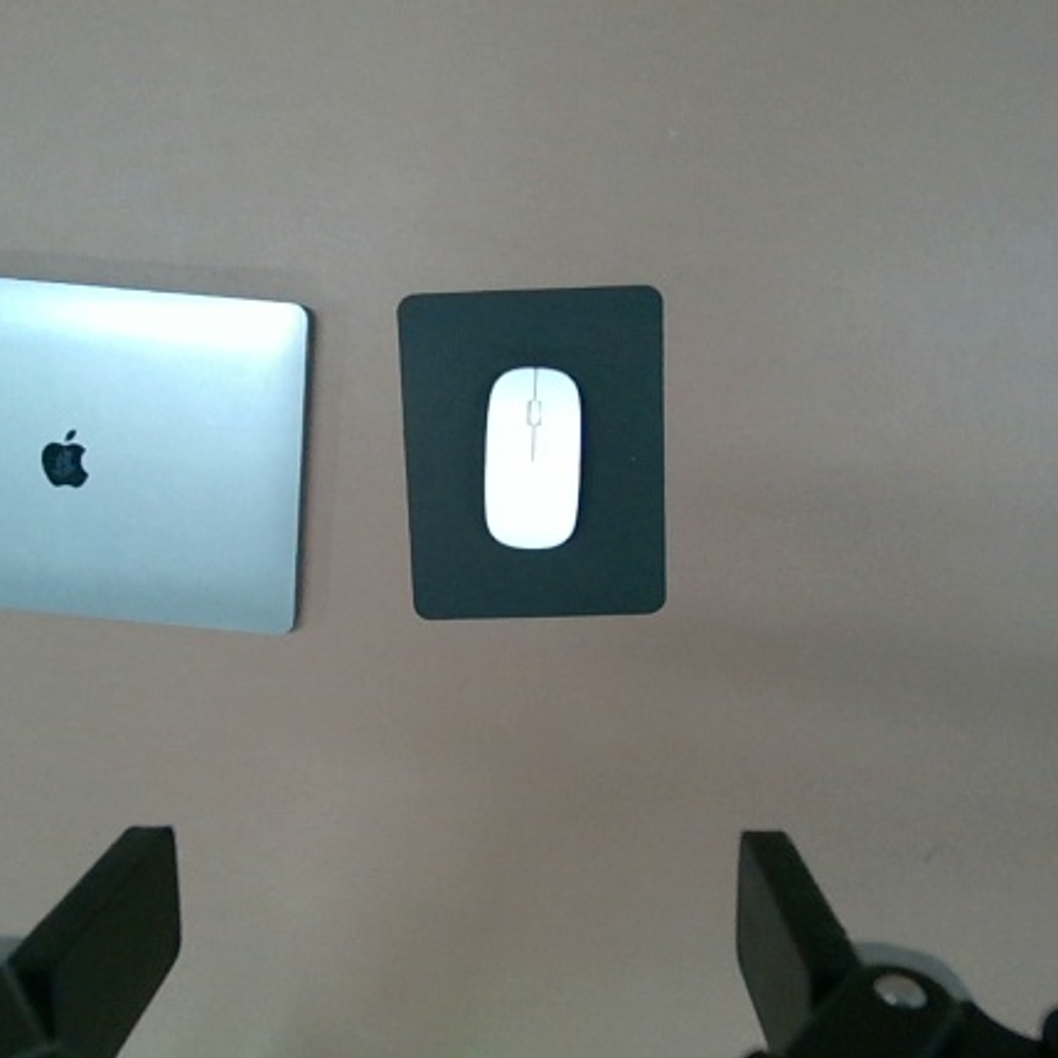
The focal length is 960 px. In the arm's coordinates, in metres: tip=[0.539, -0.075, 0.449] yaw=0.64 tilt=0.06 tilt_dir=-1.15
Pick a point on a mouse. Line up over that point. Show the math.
Mouse: at (535, 404)
Spot straight below the gripper: (510, 516)
Offset right in the picture ≈ 0.017 m
Offset up in the picture ≈ 0.070 m
Picture right, in the arm's axes = (cos(yaw), sin(yaw)) = (cos(0.64), sin(0.64)) = (0.802, 0.597)
Picture up, in the arm's axes = (-sin(yaw), cos(yaw)) = (-0.597, 0.802)
Move = offset right × picture right + offset up × picture up = 0.017 × (0.802, 0.597) + 0.070 × (-0.597, 0.802) = (-0.028, 0.066) m
Target = tip + move = (0.539, -0.075) + (-0.028, 0.066) = (0.511, -0.009) m
Length of the move = √((-0.028)² + 0.066²) = 0.072 m
Lined up already (within 0.02 m)? 0.072 ≥ 0.02, so no
